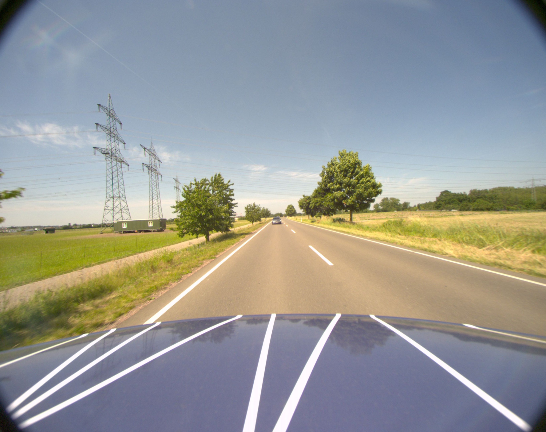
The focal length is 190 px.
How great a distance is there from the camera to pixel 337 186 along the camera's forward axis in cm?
2263

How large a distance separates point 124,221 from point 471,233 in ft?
206

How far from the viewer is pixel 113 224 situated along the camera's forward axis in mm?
61173

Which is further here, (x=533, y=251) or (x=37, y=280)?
(x=37, y=280)

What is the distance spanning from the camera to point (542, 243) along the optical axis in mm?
6158

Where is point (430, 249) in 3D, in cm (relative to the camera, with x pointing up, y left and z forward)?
(-134, -664, 812)

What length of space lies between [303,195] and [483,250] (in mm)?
33127

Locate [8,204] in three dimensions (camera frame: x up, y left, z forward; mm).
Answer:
(219, 4284, 3087)

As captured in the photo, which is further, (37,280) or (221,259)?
(37,280)

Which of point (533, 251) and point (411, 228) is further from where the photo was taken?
point (411, 228)

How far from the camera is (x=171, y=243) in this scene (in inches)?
857

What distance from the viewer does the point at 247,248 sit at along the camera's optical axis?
10280 millimetres

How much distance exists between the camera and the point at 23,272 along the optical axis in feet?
36.3

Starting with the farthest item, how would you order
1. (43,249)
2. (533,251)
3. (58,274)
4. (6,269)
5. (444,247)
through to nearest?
(43,249)
(6,269)
(58,274)
(444,247)
(533,251)

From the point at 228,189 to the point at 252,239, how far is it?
6.40m

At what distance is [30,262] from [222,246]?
49.7ft

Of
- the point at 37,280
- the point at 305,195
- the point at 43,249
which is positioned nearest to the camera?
the point at 37,280

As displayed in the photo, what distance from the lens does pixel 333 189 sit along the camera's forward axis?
76.2 ft

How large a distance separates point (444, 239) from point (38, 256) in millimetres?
30066

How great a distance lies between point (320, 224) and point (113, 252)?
25.1 meters

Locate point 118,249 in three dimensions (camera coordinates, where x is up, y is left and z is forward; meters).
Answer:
(-3.08, 15.65, 19.22)

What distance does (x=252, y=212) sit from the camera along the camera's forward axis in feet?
147

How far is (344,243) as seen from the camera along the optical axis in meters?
11.1
